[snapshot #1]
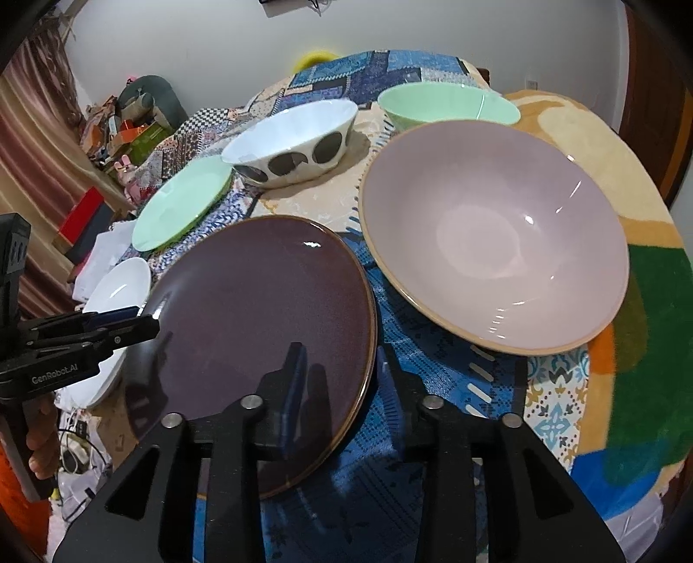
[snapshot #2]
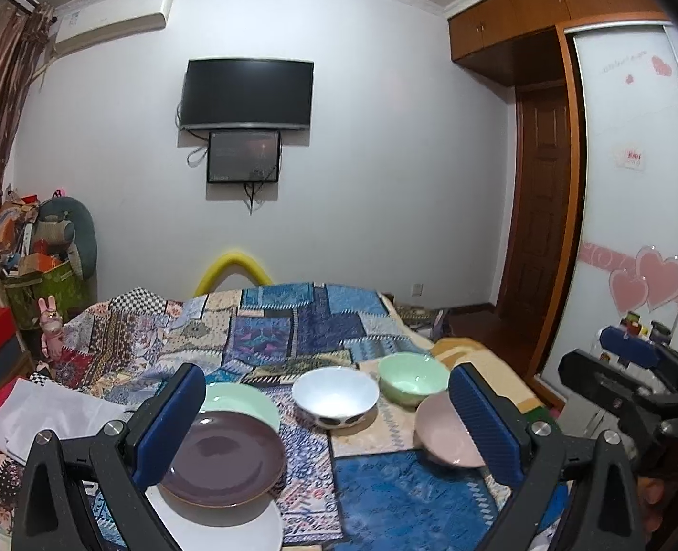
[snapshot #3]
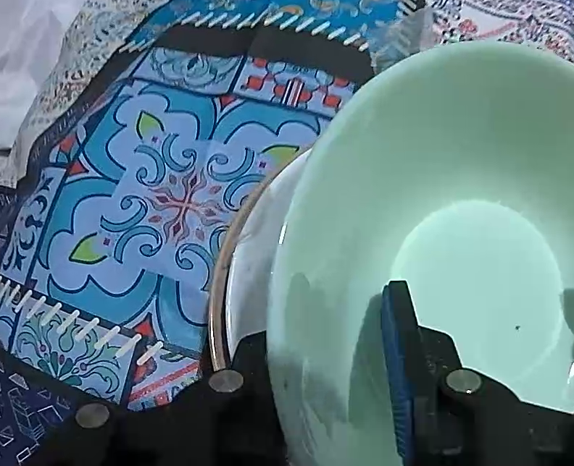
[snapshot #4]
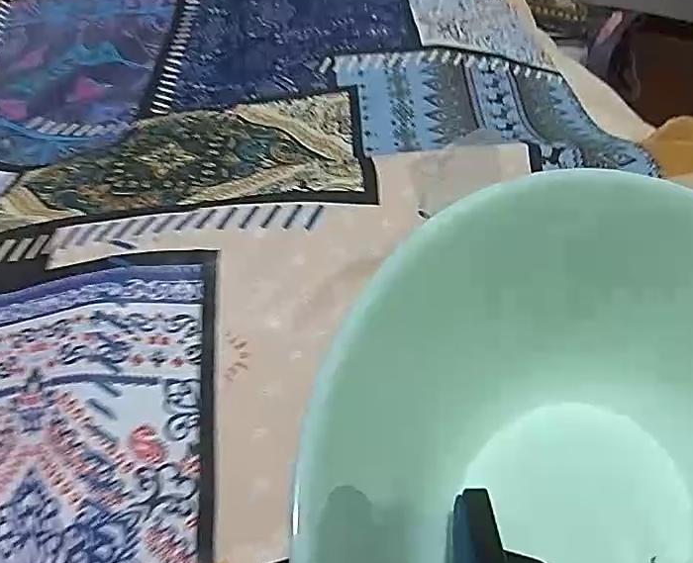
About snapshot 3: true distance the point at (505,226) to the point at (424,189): 1.4 in
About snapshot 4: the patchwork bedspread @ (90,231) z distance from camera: 11.1 in
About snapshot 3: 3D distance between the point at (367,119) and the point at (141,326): 5.4 in
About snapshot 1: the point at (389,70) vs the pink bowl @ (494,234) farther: The point at (389,70)
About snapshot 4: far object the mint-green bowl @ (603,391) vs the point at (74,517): The point at (74,517)
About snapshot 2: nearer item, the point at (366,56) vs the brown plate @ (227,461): The brown plate @ (227,461)
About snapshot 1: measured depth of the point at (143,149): 42.2 in
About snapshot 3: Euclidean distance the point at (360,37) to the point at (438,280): 7.1 in
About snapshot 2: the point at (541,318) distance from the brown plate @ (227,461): 89.7 in
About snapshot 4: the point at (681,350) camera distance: 5.3 in
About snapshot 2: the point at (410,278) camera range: 82.0 in
